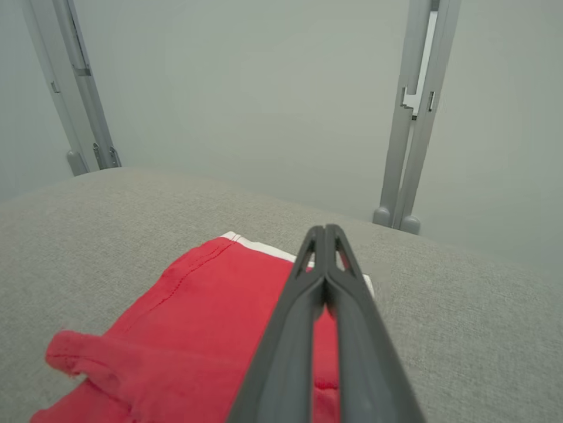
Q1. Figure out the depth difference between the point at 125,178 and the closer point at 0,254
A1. About 18.8 cm.

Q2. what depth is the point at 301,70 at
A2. About 61.9 cm.

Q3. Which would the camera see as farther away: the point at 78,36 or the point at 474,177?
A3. The point at 78,36.

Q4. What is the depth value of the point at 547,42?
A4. About 37.9 cm.

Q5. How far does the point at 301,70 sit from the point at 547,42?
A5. About 43.2 cm.

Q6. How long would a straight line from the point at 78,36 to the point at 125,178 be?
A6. About 75.8 cm.

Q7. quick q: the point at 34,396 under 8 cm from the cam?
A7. No.

